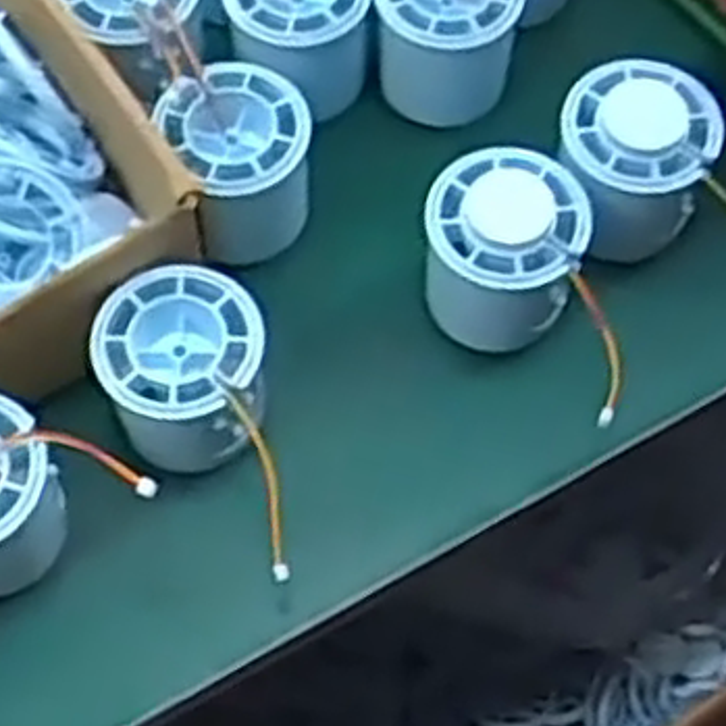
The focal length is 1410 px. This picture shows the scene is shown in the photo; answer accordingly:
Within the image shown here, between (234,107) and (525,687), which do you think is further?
(525,687)

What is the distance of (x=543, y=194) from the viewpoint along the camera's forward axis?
0.483 m

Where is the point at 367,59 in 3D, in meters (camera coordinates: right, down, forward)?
(0.002, -0.115, 0.537)

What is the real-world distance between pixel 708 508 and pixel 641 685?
0.630 ft

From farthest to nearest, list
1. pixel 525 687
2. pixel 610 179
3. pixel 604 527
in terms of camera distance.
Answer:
pixel 525 687, pixel 604 527, pixel 610 179

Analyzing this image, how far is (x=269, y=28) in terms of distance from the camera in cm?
52.0

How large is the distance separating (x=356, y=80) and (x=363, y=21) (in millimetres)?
27

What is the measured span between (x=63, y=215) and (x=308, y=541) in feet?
0.469

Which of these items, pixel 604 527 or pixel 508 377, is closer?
pixel 508 377

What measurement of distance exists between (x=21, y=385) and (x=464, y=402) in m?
0.157

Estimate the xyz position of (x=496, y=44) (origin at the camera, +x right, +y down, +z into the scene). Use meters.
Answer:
(0.049, -0.116, 0.520)

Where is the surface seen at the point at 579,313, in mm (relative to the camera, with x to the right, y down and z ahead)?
(77, -18, 504)

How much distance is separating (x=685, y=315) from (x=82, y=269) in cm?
22.0

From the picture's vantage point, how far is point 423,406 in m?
0.514

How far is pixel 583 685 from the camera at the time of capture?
33.64 inches

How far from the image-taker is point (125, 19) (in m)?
0.522

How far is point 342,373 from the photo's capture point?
51.5 centimetres

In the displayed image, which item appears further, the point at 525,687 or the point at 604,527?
the point at 525,687

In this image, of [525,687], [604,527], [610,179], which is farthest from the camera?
[525,687]

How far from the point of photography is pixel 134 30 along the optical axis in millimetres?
520

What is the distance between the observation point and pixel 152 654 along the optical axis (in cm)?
50.6

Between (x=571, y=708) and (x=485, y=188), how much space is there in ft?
1.526

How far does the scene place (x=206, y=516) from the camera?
502mm
